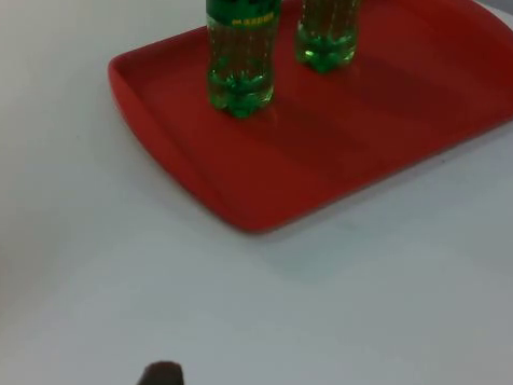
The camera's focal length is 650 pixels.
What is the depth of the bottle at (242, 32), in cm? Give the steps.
True span: about 5.6 cm
Endpoints: (208, 32), (276, 32)
Apparent span = 276 - 208 = 68 px
Distance from the camera = focal length * true span / apparent span = 650 * 5.6 / 68 = 53.5 cm
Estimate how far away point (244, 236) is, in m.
0.511
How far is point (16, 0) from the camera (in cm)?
73.0
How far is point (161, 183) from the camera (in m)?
0.548
